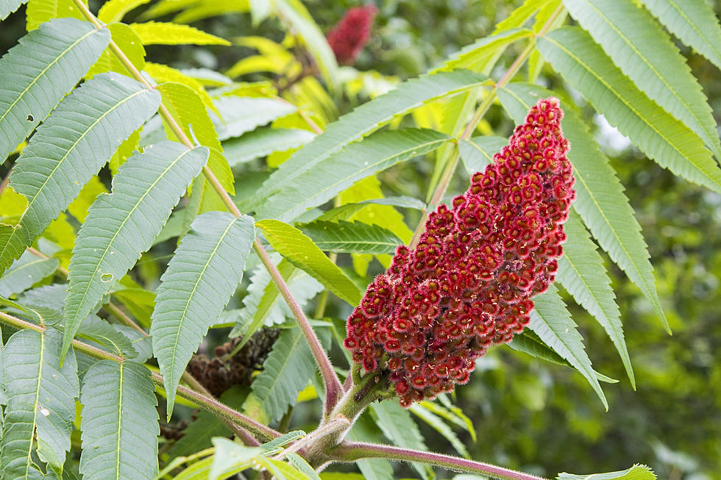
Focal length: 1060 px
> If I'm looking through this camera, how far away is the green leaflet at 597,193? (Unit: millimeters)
The green leaflet at 597,193 is at a depth of 444 mm.
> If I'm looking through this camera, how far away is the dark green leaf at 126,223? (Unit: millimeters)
The dark green leaf at 126,223 is at a depth of 385 mm.
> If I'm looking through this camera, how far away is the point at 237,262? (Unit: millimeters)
The point at 237,262 is at a depth of 395 mm.
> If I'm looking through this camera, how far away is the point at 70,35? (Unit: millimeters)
The point at 70,35 is at a depth of 424 mm.
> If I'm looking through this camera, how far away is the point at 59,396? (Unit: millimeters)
The point at 59,396 is at a depth of 378 mm.
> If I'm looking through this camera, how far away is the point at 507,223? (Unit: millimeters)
The point at 507,223 is at a depth of 396 mm.
